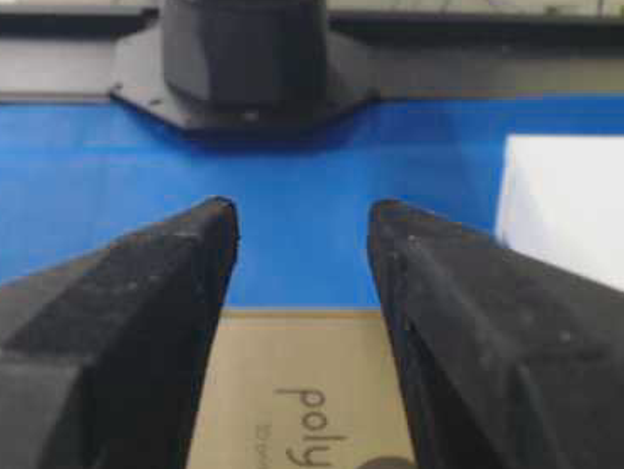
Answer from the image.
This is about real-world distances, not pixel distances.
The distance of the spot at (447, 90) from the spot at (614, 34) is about 154 millimetres.
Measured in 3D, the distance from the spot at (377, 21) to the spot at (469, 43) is 68 millimetres.
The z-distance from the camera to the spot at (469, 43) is 790 millimetres.
